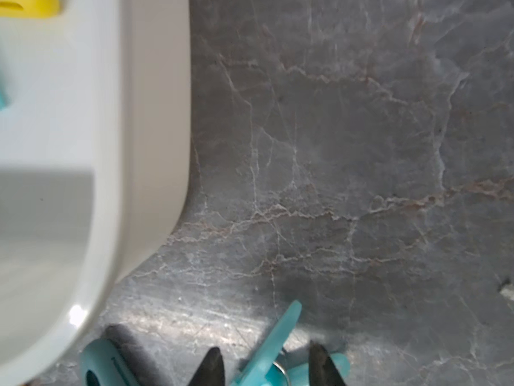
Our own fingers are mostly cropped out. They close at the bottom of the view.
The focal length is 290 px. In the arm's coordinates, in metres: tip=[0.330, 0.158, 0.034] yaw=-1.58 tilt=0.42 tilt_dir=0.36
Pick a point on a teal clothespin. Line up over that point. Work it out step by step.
Teal clothespin: pixel (270, 379)
Spot straight below the gripper: (271, 327)
Offset right in the image ≈ 0.001 m
Offset up in the image ≈ -0.018 m
Image right, in the arm's axes = (cos(yaw), sin(yaw)) = (cos(-1.58), sin(-1.58)) = (-0.009, -1.000)
Image up, in the arm's axes = (-sin(yaw), cos(yaw)) = (1.000, -0.009)
Move = offset right · image right + offset up · image up = 0.001 · (-0.009, -1.000) + (-0.018) · (1.000, -0.009) = (-0.018, -0.001) m
Target = tip + move = (0.330, 0.158) + (-0.018, -0.001) = (0.312, 0.157) m
Length of the move = √((-0.018)² + (-0.001)²) = 0.018 m
Lined up before moving (within 0.02 m)? 0.018 < 0.02, so yes
